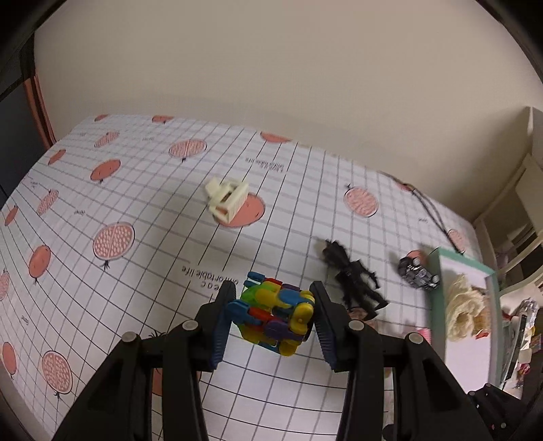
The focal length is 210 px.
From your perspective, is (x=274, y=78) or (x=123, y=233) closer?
(x=123, y=233)

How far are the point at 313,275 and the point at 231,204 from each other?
12.9cm

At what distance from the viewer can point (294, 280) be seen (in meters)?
0.23

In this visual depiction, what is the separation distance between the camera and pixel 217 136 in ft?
1.23

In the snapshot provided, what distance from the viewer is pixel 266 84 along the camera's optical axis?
36.9 centimetres

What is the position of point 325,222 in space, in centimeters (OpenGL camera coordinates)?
(7.7, 1.6, -28.8)

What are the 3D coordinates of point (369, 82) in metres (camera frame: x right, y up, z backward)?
(0.197, 0.304, -0.302)

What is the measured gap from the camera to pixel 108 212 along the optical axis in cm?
24.7

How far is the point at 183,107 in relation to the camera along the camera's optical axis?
1.452 feet

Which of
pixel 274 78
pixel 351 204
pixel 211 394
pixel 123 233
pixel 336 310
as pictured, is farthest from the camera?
pixel 274 78

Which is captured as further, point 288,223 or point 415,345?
point 288,223

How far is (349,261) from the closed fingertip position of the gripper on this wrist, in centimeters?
13.2

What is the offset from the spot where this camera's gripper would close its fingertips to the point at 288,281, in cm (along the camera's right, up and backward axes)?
(2.0, -1.9, -10.3)

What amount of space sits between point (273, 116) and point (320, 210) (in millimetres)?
278

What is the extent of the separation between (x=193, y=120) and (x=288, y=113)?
21.7 centimetres

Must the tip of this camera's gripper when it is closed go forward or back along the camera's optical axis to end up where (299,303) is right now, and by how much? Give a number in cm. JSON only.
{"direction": "back", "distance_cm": 3.7}

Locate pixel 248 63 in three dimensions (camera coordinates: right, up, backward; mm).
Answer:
(-49, 365, -336)

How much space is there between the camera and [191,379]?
5.1 cm

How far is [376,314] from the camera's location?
19.6 cm

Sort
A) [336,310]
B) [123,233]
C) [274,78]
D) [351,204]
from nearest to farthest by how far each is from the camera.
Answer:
[336,310]
[123,233]
[351,204]
[274,78]

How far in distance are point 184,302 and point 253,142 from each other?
30.9 centimetres

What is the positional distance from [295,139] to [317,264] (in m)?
0.34

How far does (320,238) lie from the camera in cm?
27.2

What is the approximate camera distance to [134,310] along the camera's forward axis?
18.5cm

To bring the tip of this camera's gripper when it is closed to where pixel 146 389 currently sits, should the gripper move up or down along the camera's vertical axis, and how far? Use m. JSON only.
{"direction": "down", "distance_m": 0.023}

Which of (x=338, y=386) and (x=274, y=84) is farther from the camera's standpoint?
(x=274, y=84)

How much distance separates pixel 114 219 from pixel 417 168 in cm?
62.9
